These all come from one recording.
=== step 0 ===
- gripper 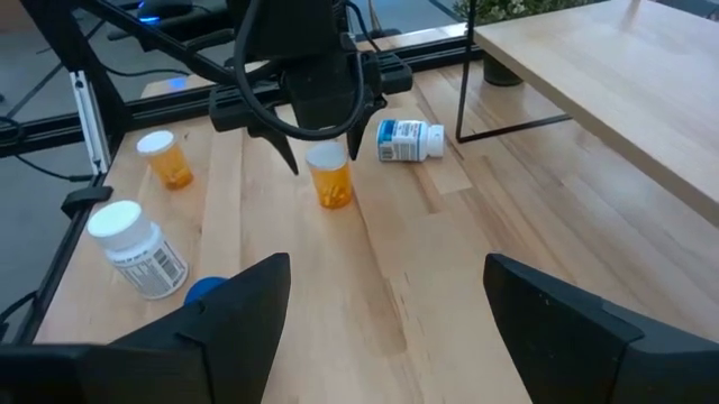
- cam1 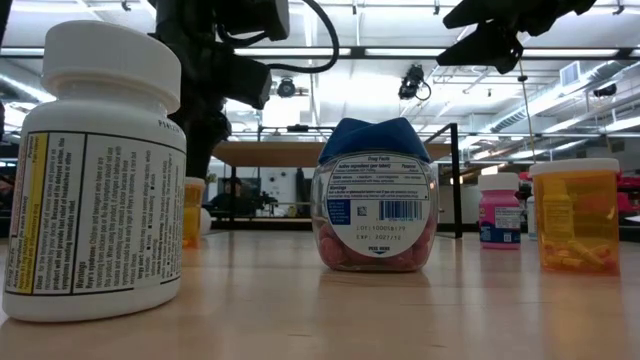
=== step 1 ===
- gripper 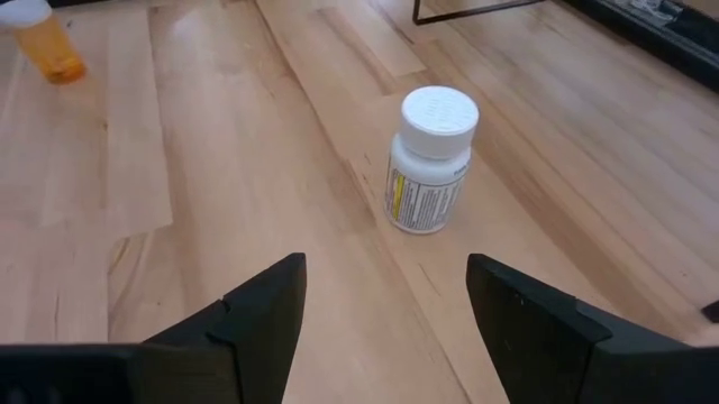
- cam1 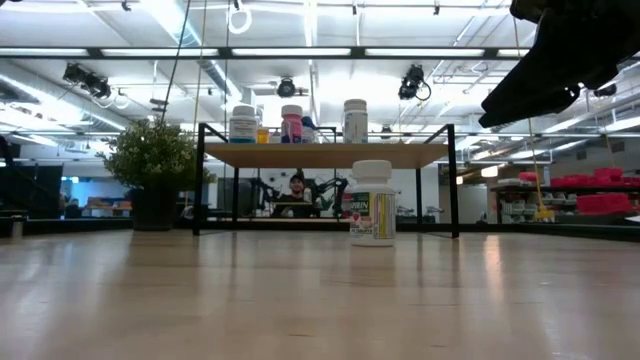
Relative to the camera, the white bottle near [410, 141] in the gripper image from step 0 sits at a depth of 44.5 centimeters.
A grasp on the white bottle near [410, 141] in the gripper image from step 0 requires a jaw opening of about 5.1 centimeters.
